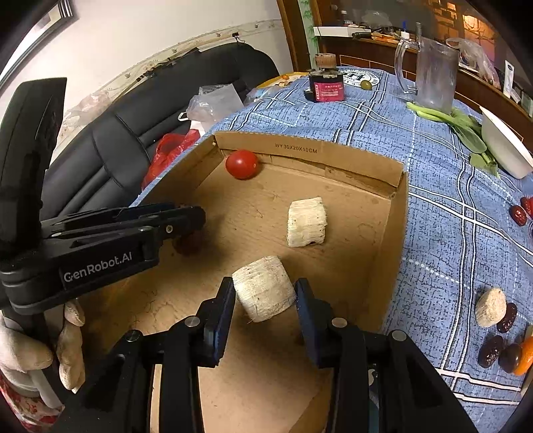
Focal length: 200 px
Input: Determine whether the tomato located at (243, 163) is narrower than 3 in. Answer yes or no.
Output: yes
